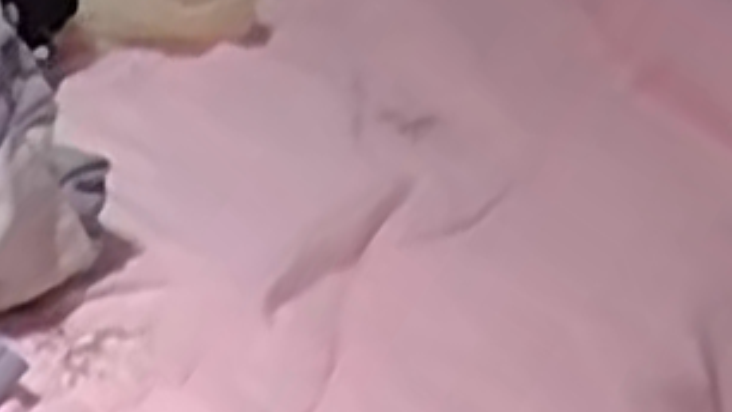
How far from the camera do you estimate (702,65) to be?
883mm

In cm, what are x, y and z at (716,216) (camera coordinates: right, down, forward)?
(17.6, 0.5, 77.2)

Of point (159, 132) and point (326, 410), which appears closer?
point (326, 410)

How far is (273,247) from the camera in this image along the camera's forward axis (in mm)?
673

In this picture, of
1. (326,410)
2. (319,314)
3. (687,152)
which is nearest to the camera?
(326,410)

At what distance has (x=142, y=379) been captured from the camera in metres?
0.58

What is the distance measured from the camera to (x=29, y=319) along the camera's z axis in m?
0.60

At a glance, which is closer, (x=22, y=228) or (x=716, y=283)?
(x=22, y=228)

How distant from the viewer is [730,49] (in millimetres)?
871

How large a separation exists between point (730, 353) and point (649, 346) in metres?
0.05

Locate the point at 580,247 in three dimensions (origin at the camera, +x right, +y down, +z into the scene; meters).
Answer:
(0.102, 0.020, 0.734)

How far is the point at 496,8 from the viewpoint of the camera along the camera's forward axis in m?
0.93

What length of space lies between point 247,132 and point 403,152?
0.262 feet

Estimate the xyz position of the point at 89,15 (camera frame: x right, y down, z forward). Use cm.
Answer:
(-15.5, -10.6, 85.2)

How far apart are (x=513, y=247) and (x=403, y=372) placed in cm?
12.1

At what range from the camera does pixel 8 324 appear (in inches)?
23.34

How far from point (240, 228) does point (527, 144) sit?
0.24 meters

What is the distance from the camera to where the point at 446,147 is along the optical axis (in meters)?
0.80

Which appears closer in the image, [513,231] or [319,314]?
[319,314]

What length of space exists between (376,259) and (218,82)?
0.624ft

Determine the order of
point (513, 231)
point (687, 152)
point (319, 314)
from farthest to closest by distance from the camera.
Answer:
point (687, 152) → point (513, 231) → point (319, 314)

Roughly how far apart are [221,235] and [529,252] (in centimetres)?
14.2

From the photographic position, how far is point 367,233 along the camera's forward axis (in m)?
0.69
